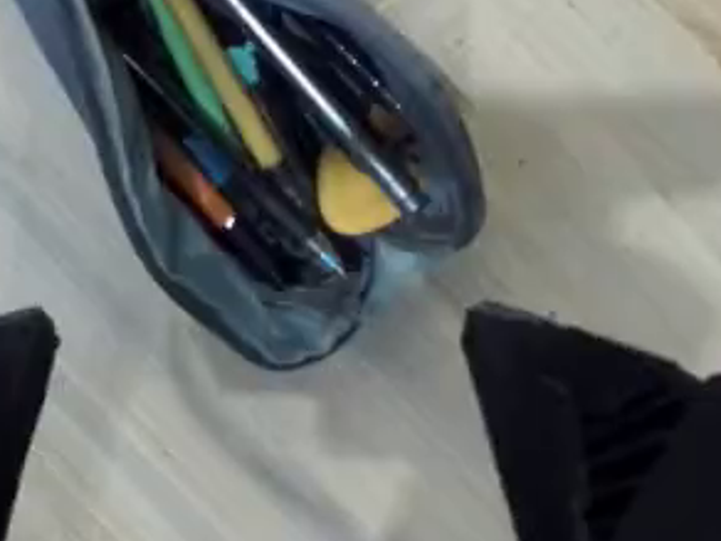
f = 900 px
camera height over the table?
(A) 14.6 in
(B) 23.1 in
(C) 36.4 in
A
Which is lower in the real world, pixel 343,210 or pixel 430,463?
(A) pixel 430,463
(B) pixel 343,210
A
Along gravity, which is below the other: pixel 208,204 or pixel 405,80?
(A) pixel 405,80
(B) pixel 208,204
B
